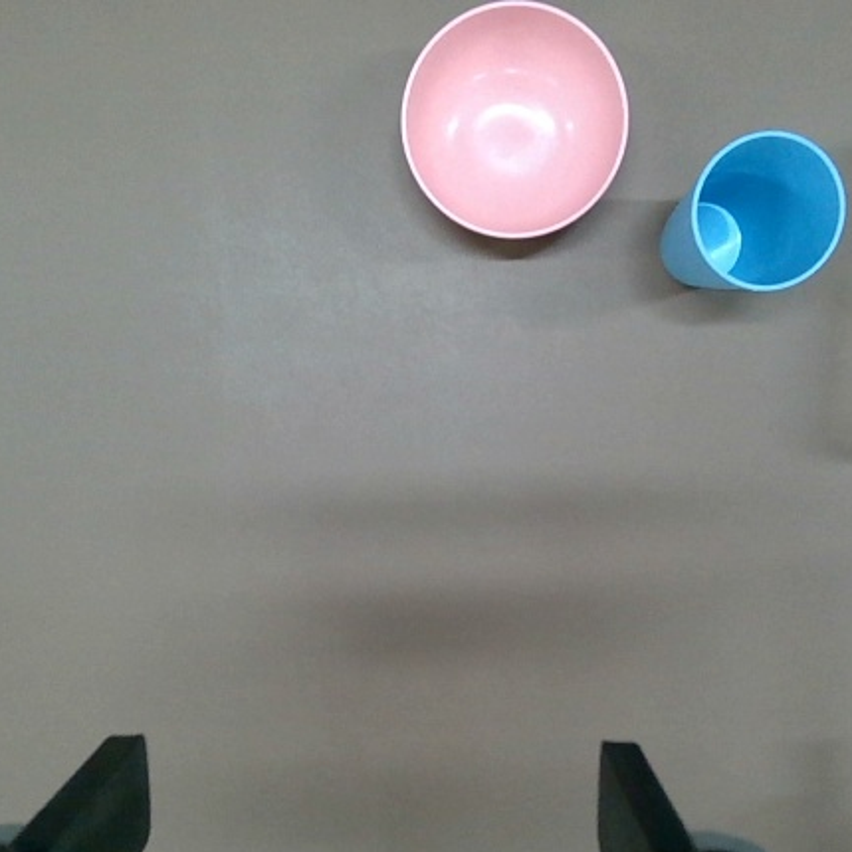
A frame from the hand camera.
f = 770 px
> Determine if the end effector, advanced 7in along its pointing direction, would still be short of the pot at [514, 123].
Yes
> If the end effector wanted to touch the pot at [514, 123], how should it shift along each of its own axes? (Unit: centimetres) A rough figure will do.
right: 7, up: 25 and forward: 35
